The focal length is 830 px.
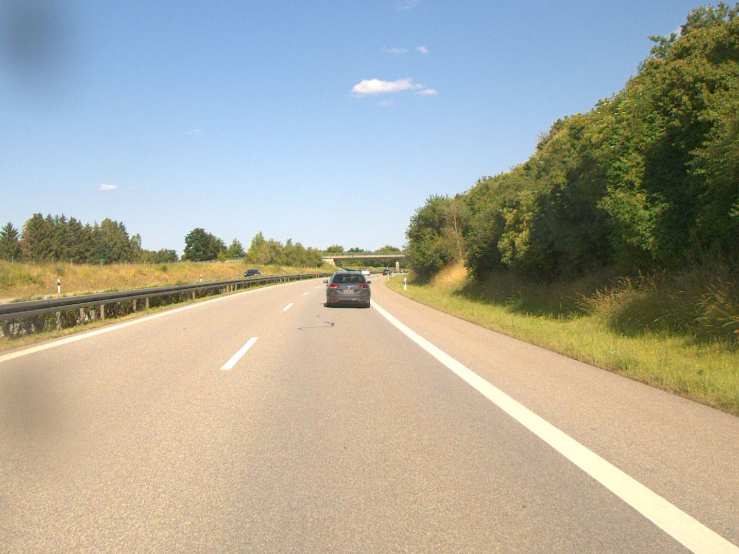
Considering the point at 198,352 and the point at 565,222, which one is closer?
the point at 198,352

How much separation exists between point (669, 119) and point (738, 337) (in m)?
7.56

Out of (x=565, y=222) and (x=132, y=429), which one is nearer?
(x=132, y=429)

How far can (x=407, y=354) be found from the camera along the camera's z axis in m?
15.1

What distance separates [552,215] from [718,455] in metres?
25.9

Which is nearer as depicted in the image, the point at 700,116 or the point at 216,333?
the point at 216,333

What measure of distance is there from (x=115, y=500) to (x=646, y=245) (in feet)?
66.9

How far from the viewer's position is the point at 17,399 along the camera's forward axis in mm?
9196

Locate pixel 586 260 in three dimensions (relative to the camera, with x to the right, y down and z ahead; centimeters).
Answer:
(835, -59, 3252)

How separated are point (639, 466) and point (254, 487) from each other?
3.06m

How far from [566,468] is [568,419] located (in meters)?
2.26

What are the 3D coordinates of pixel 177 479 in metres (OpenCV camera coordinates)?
(-1.37, 1.38, 5.91)

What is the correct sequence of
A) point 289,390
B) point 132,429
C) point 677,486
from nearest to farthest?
point 677,486, point 132,429, point 289,390

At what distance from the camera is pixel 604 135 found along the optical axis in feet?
79.2

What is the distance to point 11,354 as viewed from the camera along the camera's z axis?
13.6 metres

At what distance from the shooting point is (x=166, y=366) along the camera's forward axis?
12.6 metres

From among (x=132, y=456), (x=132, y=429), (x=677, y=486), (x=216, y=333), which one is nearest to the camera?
(x=677, y=486)

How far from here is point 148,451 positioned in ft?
22.1

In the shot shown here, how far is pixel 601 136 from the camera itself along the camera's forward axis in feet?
79.0

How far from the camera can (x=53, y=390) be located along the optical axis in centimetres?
993

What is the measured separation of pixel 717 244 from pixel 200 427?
16459 millimetres

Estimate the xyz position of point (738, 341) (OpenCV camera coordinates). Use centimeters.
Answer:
(741, 122, 1709)

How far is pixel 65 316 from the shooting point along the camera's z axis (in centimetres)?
2225
